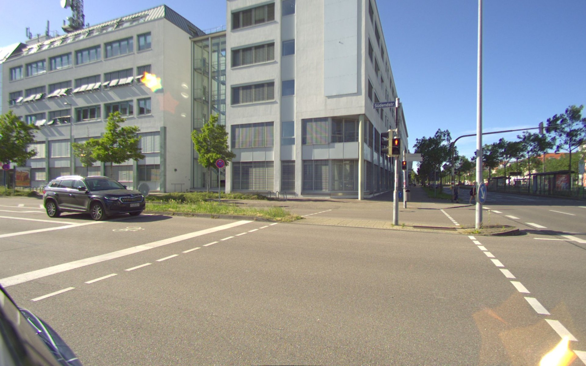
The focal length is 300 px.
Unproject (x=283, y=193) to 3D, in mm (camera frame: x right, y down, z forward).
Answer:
(-463, 1012, 27023)

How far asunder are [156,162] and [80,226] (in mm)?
24312

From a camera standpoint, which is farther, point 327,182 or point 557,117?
point 557,117

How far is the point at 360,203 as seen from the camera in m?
23.1

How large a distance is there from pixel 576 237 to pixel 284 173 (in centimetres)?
2089

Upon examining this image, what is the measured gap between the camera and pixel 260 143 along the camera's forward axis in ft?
103

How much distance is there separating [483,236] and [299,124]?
19.9 meters

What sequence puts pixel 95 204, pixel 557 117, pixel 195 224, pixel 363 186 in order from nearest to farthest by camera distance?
pixel 195 224 → pixel 95 204 → pixel 363 186 → pixel 557 117

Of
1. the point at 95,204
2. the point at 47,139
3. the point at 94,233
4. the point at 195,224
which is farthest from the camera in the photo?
the point at 47,139

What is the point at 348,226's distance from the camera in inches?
398

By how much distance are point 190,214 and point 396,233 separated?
8.03 metres

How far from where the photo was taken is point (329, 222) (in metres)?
11.0

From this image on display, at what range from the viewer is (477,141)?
923cm

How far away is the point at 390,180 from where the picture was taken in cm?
4916

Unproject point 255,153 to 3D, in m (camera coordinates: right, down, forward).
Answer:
(-3.02, -2.58, 28.34)

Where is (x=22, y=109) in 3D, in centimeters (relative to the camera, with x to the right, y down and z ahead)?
(-3746, -1000, 4292)

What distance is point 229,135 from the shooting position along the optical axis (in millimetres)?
29273

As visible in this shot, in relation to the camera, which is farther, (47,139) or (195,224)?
(47,139)

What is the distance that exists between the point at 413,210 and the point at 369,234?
10.3 m

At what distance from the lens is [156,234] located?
883cm

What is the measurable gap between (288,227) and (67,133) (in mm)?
41188

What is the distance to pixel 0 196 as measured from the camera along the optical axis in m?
28.9

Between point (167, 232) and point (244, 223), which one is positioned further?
point (244, 223)
